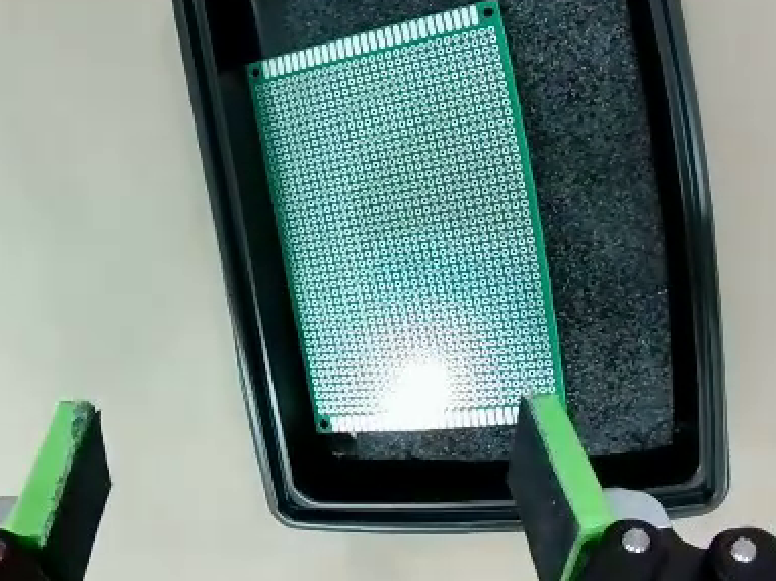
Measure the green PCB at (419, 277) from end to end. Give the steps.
Actual span ≈ 12.1 cm
Edges: (371, 30), (449, 425)
Apparent span = √((449 − 371)² + (425 − 30)²) = 403 px
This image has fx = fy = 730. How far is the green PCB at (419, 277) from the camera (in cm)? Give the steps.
Depth = focal length × actual span / apparent span = 730 × 12.1 / 403 = 21.9 cm
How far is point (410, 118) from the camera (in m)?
0.21
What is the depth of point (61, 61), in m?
0.26
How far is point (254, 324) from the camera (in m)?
0.22
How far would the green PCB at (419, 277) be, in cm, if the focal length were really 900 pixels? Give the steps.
Depth = focal length × actual span / apparent span = 900 × 12.1 / 403 = 27.0 cm
